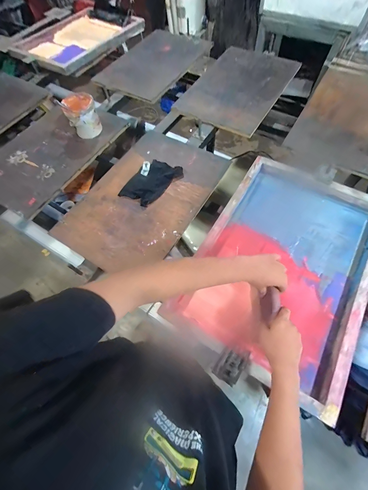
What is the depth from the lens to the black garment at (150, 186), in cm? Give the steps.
Edge pixels: (118, 196), (182, 167)
Real size across the line of sight ≈ 25.5 cm
Size in the image = sqrt((182 - 118)^2 + (196 - 167)^2) = 70 px
Focal length ≈ 230 px
Depth = focal length * real size / size in the image = 230 * 25.5 / 70 = 83.8 cm
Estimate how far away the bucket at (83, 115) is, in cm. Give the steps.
Edge pixels: (72, 93), (94, 137)
Real size across the line of sight ≈ 20.6 cm
Size in the image = sqrt((94 - 72)^2 + (137 - 93)^2) = 49 px
Depth = focal length * real size / size in the image = 230 * 20.6 / 49 = 96.7 cm
